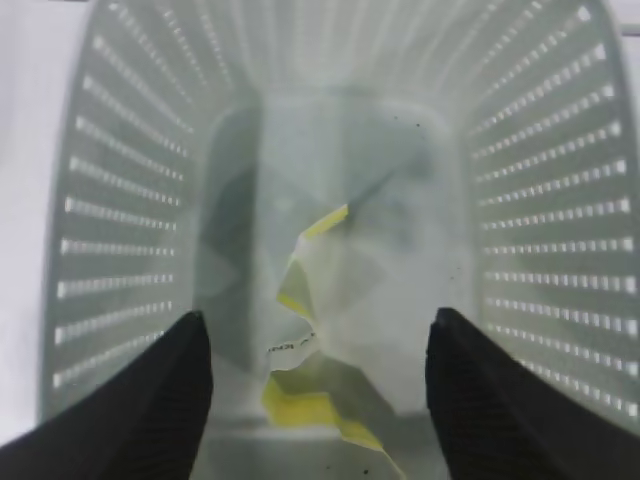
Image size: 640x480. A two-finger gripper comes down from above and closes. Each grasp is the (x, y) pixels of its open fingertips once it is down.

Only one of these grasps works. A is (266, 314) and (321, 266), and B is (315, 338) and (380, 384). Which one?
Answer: A

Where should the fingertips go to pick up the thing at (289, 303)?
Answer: [[269, 319], [318, 257]]

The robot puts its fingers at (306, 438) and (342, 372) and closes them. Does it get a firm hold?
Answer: Yes

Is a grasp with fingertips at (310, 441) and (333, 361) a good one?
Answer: Yes

